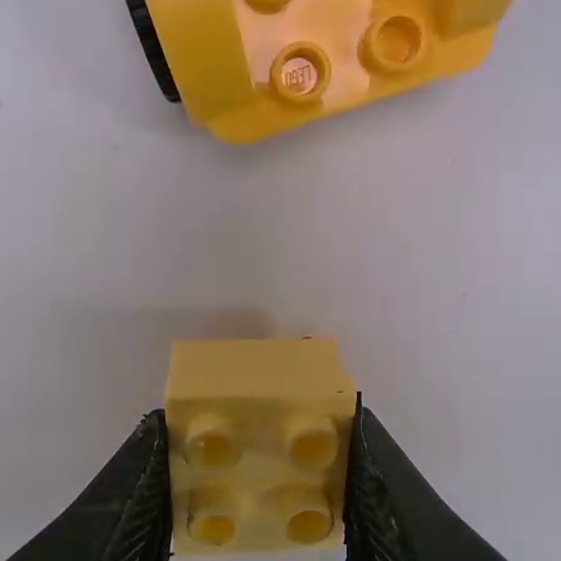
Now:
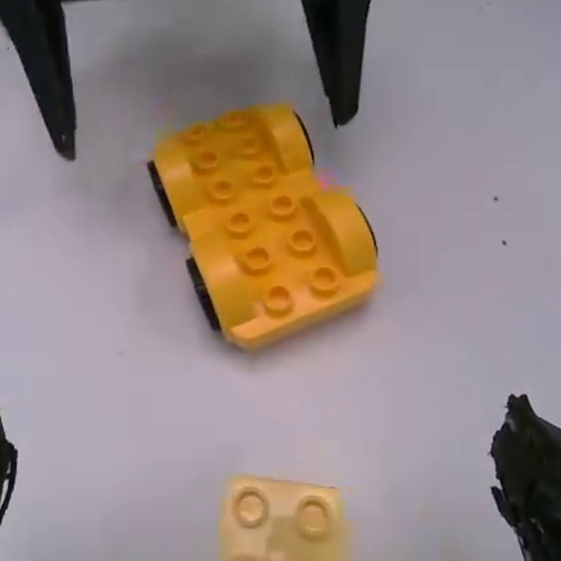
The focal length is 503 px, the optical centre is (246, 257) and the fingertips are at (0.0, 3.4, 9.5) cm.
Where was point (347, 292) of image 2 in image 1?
[433, 70]
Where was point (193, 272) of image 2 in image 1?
out of view
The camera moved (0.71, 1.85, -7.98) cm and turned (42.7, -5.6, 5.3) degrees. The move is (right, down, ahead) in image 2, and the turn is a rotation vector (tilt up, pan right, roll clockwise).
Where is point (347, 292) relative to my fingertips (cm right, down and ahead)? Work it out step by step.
Same point in image 1: (433, 70)
Lens distortion: small
Corrected for the turn = (433, 70) rotated by (-42.7, 5.6, -5.3) degrees = (492, 443)
Parallax in y = 443 - 292 = 151 px
Pixels from centre = 443 - 257 = 186 px
Depth = (focal length × move down - pixels from centre × move ahead) / parallax = (503 × 1.85 - 186 × (-7.98)) / 151 = (930.55 - (-1484.28)) / 151 = 2414.83 / 151 = 16.0 cm
Right of the camera = (x - centre x) × depth / focal length = (347 - 246) × 16.0 / 503 = 3.2 cm
Down from the camera = (y - centre y) × depth / focal length = (292 - 257) × 16.0 / 503 = 1.1 cm
From the fingertips = (right, down, depth) - fingertips = (3.2, 1.1, 16.0) - (0.0, 3.4, 9.5) = (3.2, -2.3, 6.5) cm
Would the fingertips close on that exact spot? no
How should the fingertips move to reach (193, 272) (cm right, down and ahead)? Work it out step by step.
Same point in image 1: out of view, so can't triangulate
Depth ≈ 16.8 cm
Right of the camera = (x - centre x) × depth / focal length = (193 - 246) × 16.8 / 503 = -1.8 cm
Down from the camera = (y - centre y) × depth / focal length = (272 - 257) × 16.8 / 503 = 0.5 cm
From the fingertips = (right, down, depth) - fingertips = (-1.8, 0.5, 16.8) - (0.0, 3.4, 9.5) = (-1.8, -2.9, 7.3) cm
Would the fingertips close on that exact spot? no
